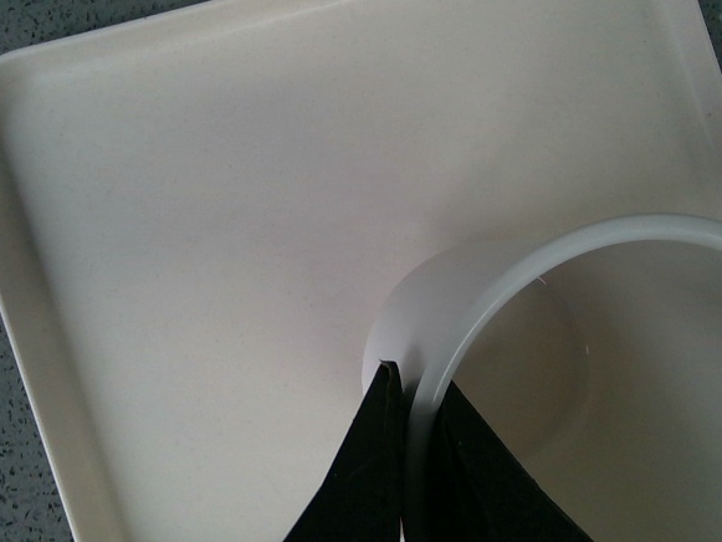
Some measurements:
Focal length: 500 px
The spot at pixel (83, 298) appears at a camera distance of 18 cm.
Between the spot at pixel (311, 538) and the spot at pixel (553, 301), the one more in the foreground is the spot at pixel (311, 538).
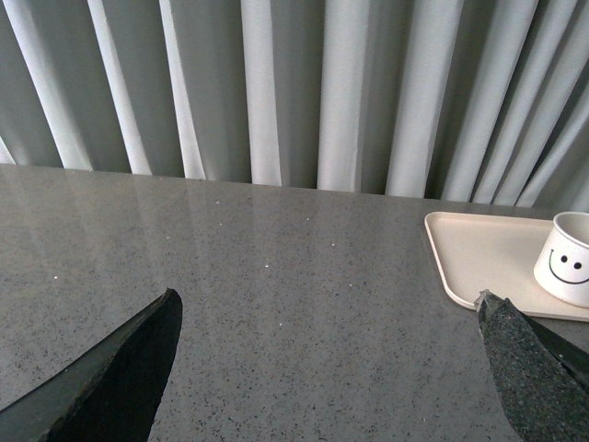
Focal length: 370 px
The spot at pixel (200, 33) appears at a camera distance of 57 cm.
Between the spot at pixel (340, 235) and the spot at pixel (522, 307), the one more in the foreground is the spot at pixel (522, 307).
